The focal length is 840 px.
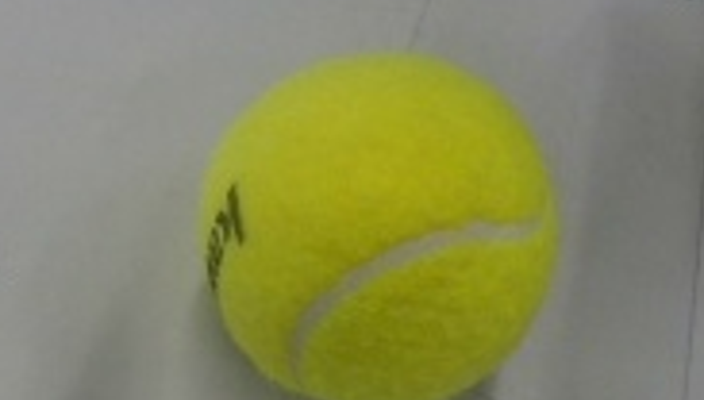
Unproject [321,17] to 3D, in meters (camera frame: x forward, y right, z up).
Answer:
(0.230, -0.009, 0.050)

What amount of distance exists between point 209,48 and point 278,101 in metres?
0.07

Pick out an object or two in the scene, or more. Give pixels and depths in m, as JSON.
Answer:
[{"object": "ball", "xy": [382, 236], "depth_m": 0.130}]

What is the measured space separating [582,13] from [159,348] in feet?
0.57

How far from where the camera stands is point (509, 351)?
14.8cm

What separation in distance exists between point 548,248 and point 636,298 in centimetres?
8.3

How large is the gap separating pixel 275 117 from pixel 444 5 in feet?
0.40

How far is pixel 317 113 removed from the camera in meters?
0.14

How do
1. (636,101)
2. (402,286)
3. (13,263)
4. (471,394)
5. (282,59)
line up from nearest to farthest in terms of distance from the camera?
(402,286)
(13,263)
(471,394)
(282,59)
(636,101)

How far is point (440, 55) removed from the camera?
0.780 feet

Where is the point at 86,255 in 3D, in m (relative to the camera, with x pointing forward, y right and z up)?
(0.174, -0.056, -0.012)

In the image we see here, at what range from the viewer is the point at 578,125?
0.793ft

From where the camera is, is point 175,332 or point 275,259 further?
point 175,332

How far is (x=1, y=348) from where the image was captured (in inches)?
6.26

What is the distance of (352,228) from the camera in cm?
13.0

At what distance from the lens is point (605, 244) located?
8.79 inches

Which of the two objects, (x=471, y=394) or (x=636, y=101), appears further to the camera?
(x=636, y=101)

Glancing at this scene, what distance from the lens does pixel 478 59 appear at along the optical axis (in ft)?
0.80
